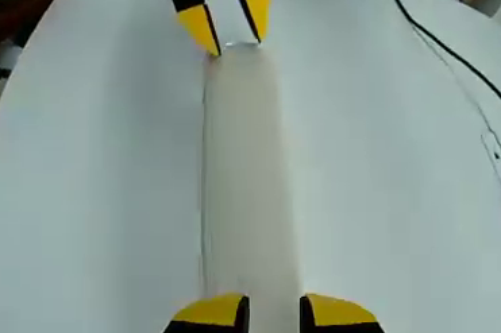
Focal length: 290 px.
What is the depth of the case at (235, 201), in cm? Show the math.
True span ≈ 5.3 cm
Endpoints: (202, 204), (290, 198)
Span in pixels = √((290 - 202)² + (204 - 198)²) = 88 px
Distance = focal length × true span / span in pixels = 290 × 5.3 / 88 = 17.5 cm
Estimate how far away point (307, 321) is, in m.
0.089
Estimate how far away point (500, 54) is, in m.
0.480
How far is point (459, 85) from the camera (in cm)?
34.3
